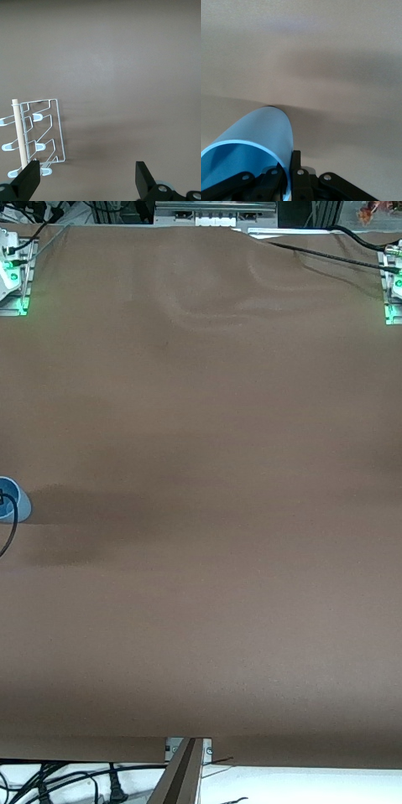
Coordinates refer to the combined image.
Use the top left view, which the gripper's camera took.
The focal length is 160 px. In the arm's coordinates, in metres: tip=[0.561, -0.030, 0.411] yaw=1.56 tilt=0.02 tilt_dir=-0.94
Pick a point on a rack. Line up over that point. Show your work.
Rack: pixel (59, 129)
Where the gripper would land: (97, 108)
Gap right in the image: about -0.138 m
Gap up in the image: about -0.072 m
Image right, in the arm's axes = (cos(yaw), sin(yaw)) = (cos(1.56), sin(1.56)) = (0.011, 1.000)
Image up, in the arm's axes = (-sin(yaw), cos(yaw)) = (-1.000, 0.011)
Move = gap right * image right + gap up * image up = -0.138 * (0.011, 1.000) + (-0.072) * (-1.000, 0.011) = (0.070, -0.139) m
Target = tip + move = (0.561, -0.030) + (0.070, -0.139) = (0.631, -0.169) m
Distance to move = sqrt(0.070^2 + (-0.139)^2) = 0.156 m
Already lined up (within 0.02 m)? 0.156 >= 0.02, so no
